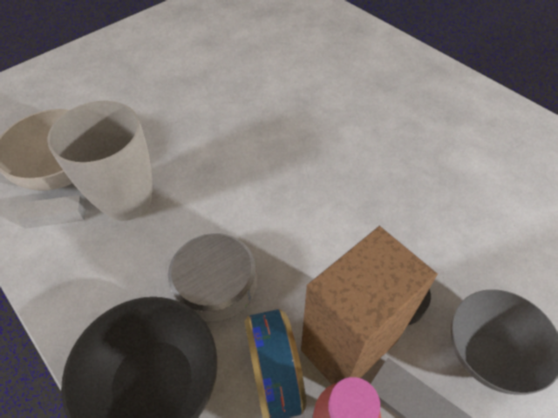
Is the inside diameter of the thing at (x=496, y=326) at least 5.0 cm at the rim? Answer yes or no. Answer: yes
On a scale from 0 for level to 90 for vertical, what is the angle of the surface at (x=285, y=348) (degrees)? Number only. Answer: 5
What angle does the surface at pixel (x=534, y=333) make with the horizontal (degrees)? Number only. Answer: 62
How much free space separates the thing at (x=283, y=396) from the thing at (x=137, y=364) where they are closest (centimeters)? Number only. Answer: 2.7
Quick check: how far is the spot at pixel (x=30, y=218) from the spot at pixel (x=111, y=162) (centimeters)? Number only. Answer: 14.9
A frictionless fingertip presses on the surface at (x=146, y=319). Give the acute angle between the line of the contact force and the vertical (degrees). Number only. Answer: 54
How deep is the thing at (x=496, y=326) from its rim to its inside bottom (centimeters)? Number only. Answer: 4.5
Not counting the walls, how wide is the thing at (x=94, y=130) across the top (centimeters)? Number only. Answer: 8.2
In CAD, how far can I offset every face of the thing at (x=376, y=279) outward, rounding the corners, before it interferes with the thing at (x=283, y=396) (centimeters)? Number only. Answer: 1.1
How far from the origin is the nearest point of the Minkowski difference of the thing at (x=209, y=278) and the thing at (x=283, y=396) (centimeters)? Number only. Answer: 2.6
